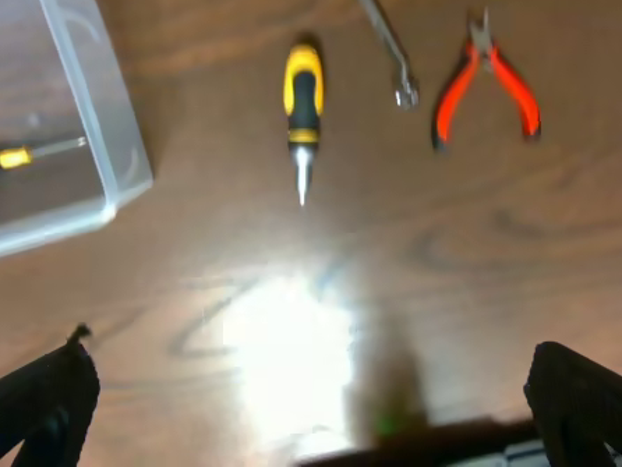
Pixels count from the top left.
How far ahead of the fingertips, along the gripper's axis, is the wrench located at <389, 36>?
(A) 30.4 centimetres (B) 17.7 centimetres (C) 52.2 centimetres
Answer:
A
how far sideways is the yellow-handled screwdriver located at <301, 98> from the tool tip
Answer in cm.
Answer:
0.7 centimetres left
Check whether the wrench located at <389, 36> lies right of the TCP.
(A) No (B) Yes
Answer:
B
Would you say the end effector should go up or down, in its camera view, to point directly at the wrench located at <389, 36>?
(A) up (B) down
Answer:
A
